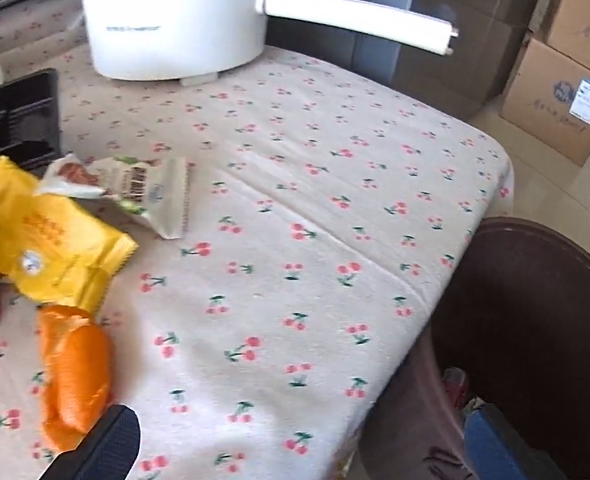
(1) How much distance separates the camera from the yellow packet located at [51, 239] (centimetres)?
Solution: 21.5
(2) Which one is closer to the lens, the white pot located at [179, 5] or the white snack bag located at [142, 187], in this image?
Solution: white snack bag
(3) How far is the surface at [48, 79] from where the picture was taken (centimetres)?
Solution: 25.1
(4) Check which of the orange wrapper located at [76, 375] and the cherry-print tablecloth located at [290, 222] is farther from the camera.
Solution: cherry-print tablecloth
